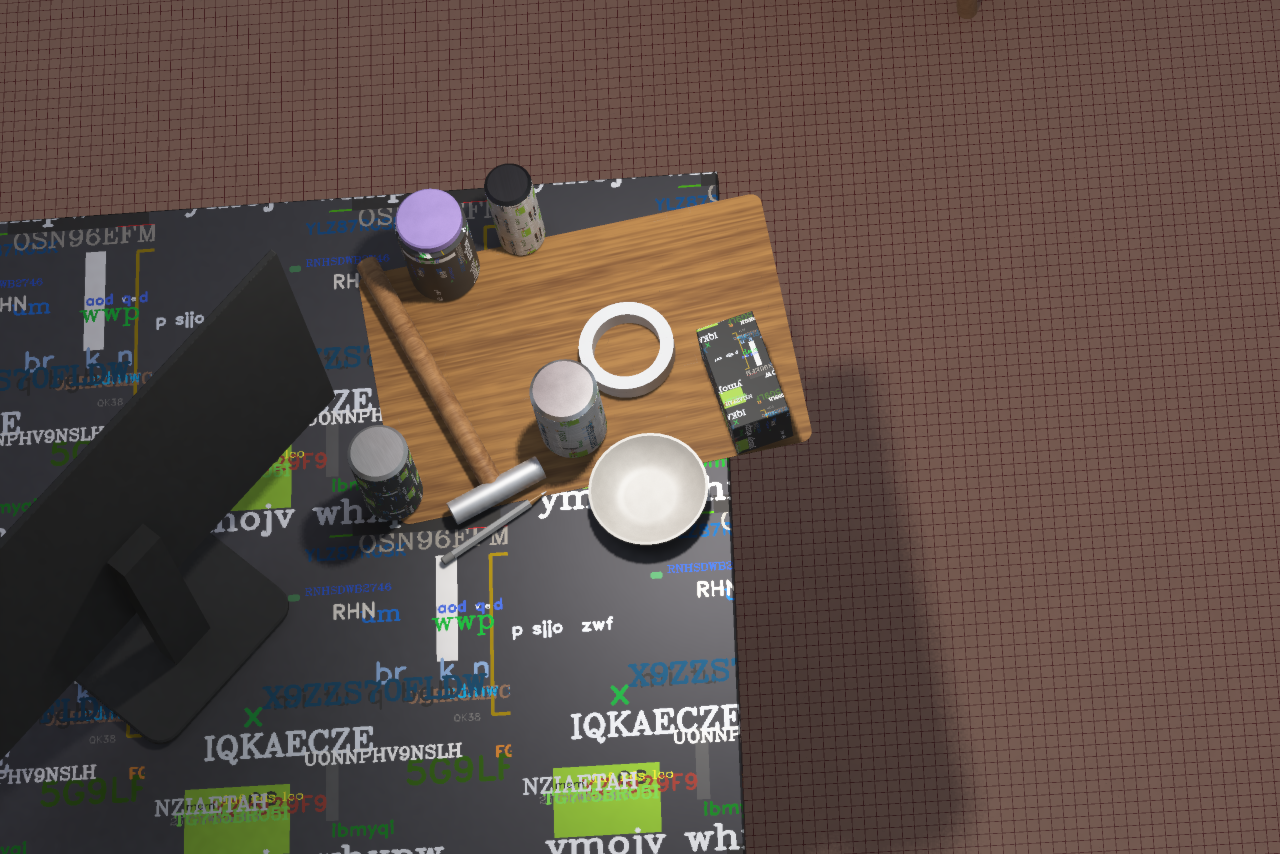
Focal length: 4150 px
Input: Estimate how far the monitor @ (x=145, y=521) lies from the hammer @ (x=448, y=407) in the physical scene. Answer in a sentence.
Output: The hammer @ (x=448, y=407) and the monitor @ (x=145, y=521) are 0.43 metres apart.
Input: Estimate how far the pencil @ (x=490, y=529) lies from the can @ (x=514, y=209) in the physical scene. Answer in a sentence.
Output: The can @ (x=514, y=209) and the pencil @ (x=490, y=529) are 0.35 metres apart.
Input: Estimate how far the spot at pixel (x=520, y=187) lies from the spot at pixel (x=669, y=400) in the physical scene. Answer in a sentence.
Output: The spot at pixel (x=669, y=400) and the spot at pixel (x=520, y=187) are 0.29 metres apart.
